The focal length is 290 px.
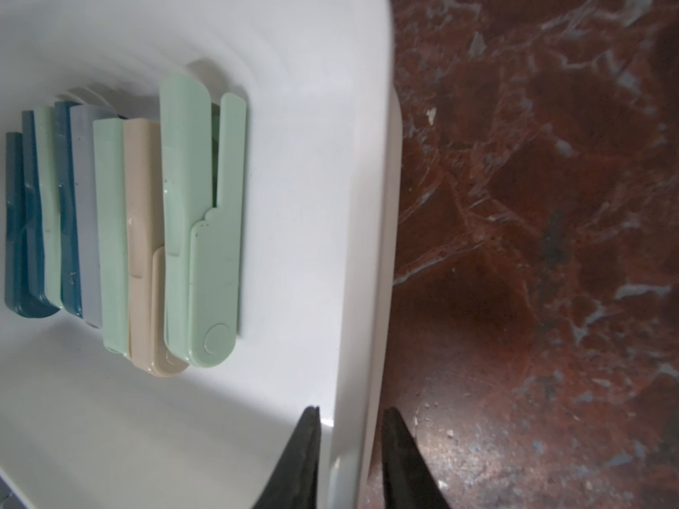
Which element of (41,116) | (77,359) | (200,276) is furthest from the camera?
(77,359)

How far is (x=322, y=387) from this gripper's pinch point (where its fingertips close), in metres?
0.06

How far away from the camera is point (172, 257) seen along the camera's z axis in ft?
0.50

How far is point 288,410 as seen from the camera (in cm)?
16.5

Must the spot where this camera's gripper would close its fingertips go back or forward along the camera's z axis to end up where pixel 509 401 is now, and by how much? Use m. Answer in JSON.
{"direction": "forward", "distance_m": 0.023}

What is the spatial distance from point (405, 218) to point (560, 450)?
0.354 feet

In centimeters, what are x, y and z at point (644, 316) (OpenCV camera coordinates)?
(10.8, 2.0, 9.7)

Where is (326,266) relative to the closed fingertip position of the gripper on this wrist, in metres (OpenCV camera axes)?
(-0.010, -0.045, 0.054)

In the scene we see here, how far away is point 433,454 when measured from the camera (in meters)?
0.13

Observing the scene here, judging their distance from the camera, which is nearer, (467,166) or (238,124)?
(467,166)

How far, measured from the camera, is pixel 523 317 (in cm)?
11.4

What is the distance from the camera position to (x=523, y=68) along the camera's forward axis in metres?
0.11

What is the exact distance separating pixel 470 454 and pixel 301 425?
9.0cm

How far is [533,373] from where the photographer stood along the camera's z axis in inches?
4.47

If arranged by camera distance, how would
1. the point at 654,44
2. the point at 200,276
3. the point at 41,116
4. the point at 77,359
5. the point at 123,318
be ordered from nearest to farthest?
the point at 654,44 → the point at 200,276 → the point at 123,318 → the point at 41,116 → the point at 77,359

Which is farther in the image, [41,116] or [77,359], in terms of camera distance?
[77,359]

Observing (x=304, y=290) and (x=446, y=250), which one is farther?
(x=304, y=290)

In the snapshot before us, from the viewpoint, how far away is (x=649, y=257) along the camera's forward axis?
96 mm

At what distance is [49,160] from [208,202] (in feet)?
0.48

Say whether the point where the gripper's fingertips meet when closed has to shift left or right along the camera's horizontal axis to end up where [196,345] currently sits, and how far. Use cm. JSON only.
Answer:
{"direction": "left", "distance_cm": 8.2}

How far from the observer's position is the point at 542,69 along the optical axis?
10.7 centimetres

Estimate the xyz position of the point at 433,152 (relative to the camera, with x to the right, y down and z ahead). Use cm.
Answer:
(4.2, -4.2, 12.7)

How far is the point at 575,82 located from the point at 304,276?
138 millimetres

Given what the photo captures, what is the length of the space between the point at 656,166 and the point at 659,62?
32 mm

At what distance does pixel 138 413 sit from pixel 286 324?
147 millimetres

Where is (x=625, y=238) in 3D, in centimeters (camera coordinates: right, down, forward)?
(10.2, -0.5, 9.9)

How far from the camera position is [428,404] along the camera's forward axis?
0.13m
